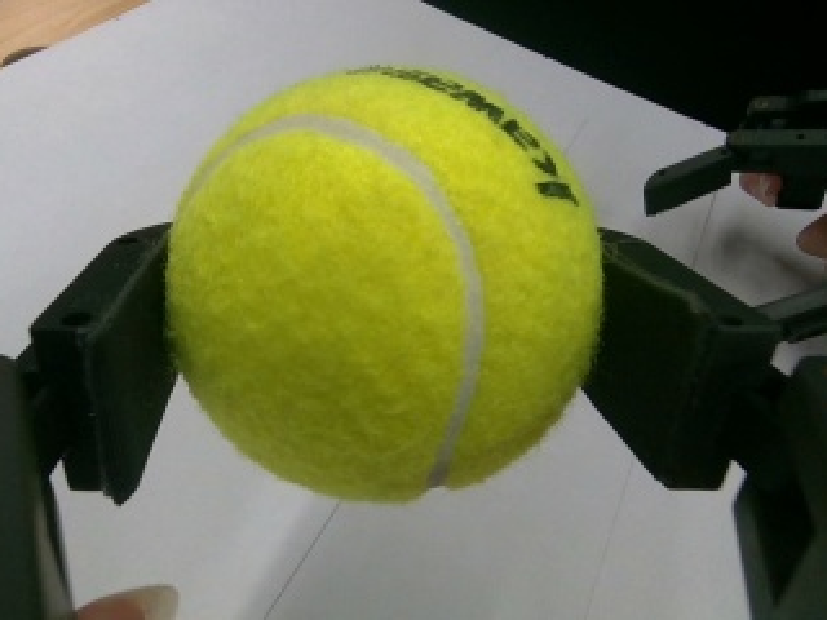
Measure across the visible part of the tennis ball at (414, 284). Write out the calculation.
Real size ≈ 6.6 cm
Edge pixels: (169, 284), (600, 284)
Size in pixels = 600 − 169 = 431 px
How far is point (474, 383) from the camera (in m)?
0.08
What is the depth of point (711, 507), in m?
0.23
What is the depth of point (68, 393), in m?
0.08
